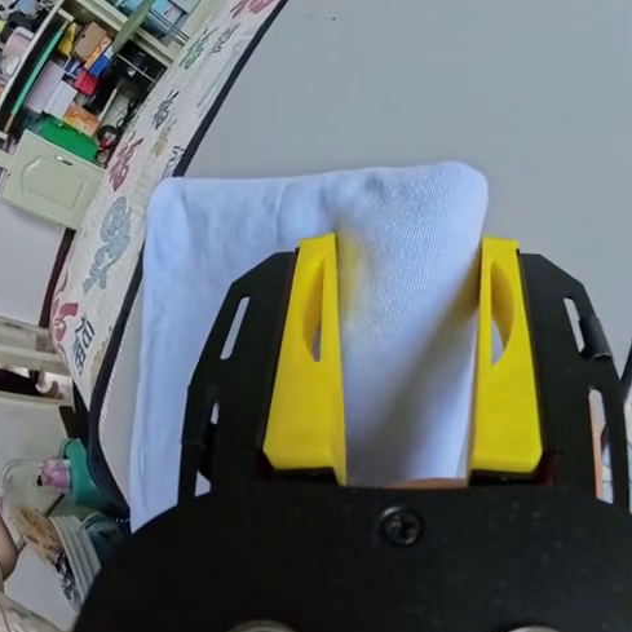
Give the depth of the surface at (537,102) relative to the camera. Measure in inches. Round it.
10 inches
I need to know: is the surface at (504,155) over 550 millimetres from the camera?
no
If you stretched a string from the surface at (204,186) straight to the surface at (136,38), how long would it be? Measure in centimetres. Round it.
368 centimetres
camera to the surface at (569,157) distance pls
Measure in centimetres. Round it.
24 centimetres
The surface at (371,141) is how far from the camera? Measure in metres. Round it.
0.38 metres
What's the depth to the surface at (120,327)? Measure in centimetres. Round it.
77 centimetres
